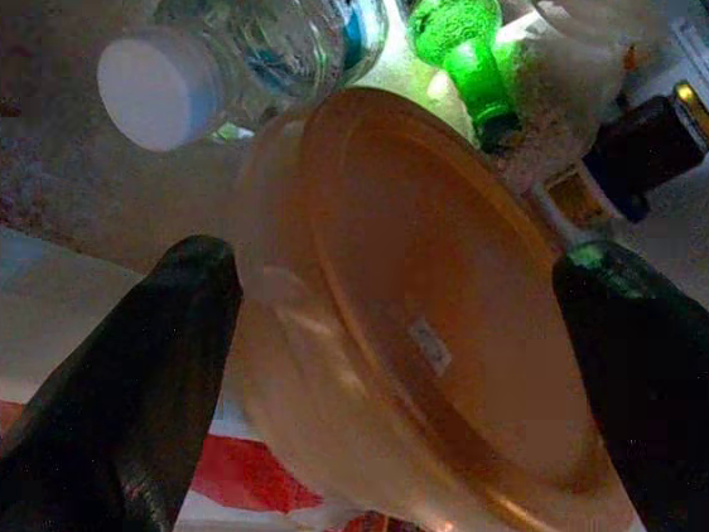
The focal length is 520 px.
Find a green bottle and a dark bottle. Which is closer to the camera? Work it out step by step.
Green bottle: pixel (459, 30), depth ≈ 32.8 cm
Dark bottle: pixel (647, 143), depth ≈ 39.8 cm
Depths: 32.8 < 39.8
Closer to the camera: green bottle
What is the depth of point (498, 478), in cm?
10.0
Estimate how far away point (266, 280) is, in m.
0.098
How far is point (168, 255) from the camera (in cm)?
8.9
